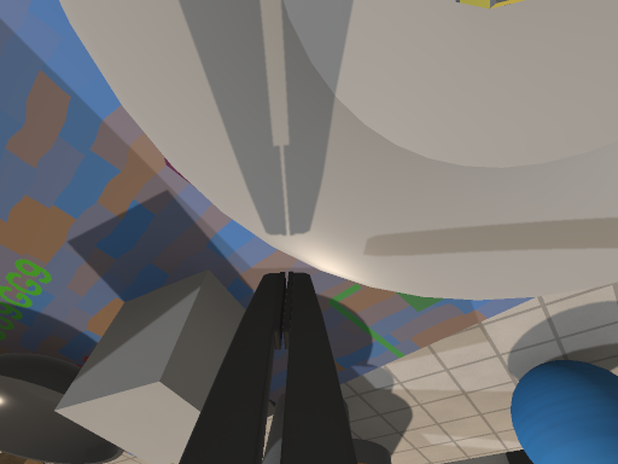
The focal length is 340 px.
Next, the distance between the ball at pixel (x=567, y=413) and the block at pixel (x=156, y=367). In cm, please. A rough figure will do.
17
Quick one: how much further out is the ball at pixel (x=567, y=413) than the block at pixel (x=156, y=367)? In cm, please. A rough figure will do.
3
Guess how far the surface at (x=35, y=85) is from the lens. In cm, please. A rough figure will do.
11
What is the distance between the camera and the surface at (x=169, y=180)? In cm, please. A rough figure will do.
13
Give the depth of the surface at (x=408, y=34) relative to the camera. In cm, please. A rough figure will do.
9
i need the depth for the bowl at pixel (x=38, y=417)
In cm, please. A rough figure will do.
23
